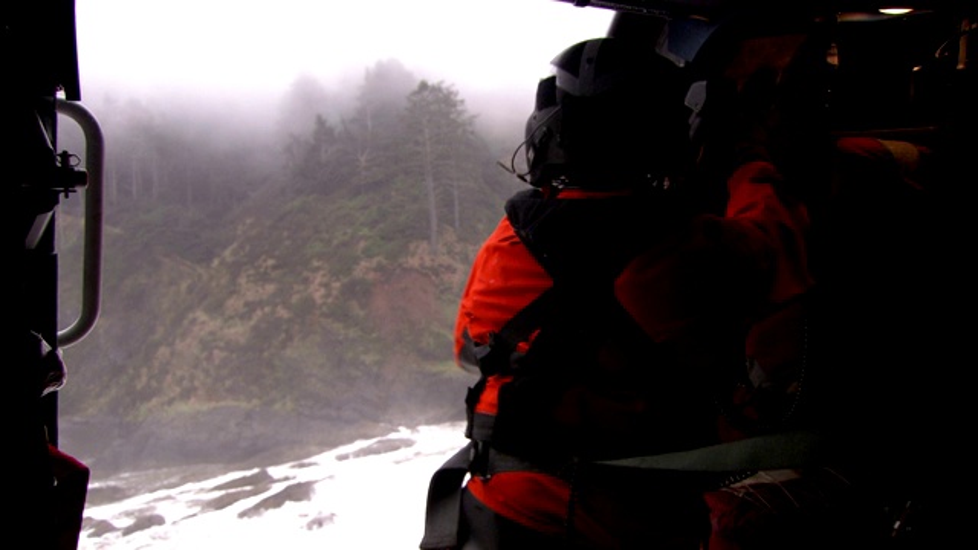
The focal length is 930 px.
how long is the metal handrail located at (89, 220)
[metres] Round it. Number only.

0.4

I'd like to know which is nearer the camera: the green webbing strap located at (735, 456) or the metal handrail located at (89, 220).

green webbing strap

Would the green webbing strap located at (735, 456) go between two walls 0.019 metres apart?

no

